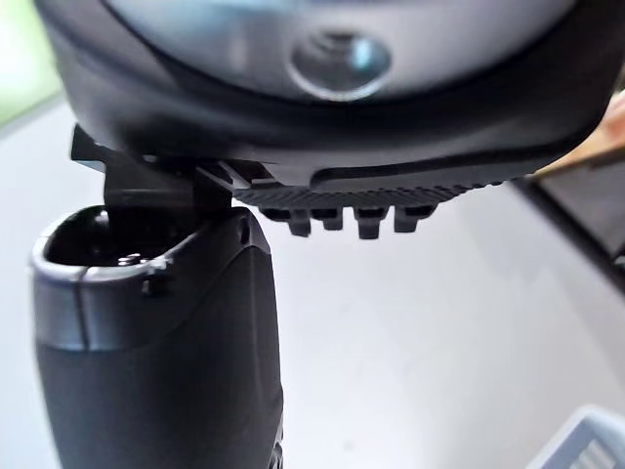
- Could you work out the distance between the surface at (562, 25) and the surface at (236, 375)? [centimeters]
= 8.8
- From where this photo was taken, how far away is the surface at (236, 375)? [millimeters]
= 69
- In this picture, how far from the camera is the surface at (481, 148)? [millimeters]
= 58
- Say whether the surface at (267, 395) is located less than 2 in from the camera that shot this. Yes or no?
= No.
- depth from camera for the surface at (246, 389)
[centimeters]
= 7.2
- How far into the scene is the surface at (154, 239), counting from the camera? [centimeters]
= 6.5
